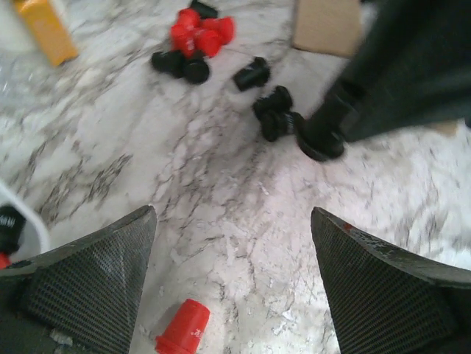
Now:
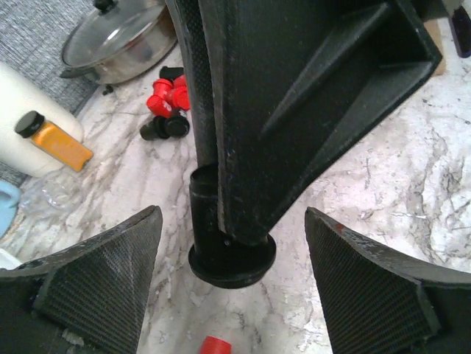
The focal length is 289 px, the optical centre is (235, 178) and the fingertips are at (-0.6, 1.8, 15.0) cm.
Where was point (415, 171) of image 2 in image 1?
[409, 208]
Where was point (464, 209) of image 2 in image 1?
[437, 255]
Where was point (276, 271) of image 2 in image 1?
[267, 255]
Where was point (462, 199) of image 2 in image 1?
[438, 245]
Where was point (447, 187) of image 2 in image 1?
[430, 232]
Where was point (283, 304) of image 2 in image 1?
[267, 288]
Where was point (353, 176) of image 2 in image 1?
[357, 193]
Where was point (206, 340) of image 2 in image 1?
[187, 302]
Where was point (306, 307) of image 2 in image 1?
[288, 297]
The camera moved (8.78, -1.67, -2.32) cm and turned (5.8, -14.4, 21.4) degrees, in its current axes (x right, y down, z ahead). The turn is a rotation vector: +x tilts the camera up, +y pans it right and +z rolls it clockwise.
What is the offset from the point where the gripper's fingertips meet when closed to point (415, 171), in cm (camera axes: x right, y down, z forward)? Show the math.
Match in image 1: (409, 208)
Lens distortion: small
With the camera's turn undone = (409, 208) rotated by (-5.8, 14.4, -21.4) degrees = (533, 151)
Parallax in x = 533 - 415 = 118 px
Pixels from centre = 533 - 235 = 298 px
Depth = (focal length × move right - pixels from centre × move ahead) / parallax = (289 × 8.78 - 298 × (-2.32)) / 118 = (2537.42 - (-691.36)) / 118 = 3228.78 / 118 = 27.4 cm
Right of the camera ≈ 17.3 cm
Down from the camera ≈ -0.6 cm
Offset = (right, down, depth) - fingertips = (17.3, -0.6, 27.4) - (-0.6, 1.8, 15.0) = (17.9, -2.4, 12.4) cm
Is that point where the fingertips would close? no
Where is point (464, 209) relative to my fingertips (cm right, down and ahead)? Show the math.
Match in image 1: (437, 255)
Lens distortion: small
With the camera's turn undone = (437, 255) rotated by (-5.8, 14.4, -21.4) degrees = (604, 192)
Parallax in x = 604 - 464 = 140 px
Pixels from centre = 604 - 235 = 369 px
Depth = (focal length × move right - pixels from centre × move ahead) / parallax = (289 × 8.78 - 369 × (-2.32)) / 140 = (2537.42 - (-856.08)) / 140 = 3393.5 / 140 = 24.2 cm
Right of the camera ≈ 19.5 cm
Down from the camera ≈ 2.7 cm
Offset = (right, down, depth) - fingertips = (19.5, 2.7, 24.2) - (-0.6, 1.8, 15.0) = (20.1, 0.9, 9.2) cm
Is that point where the fingertips would close? no
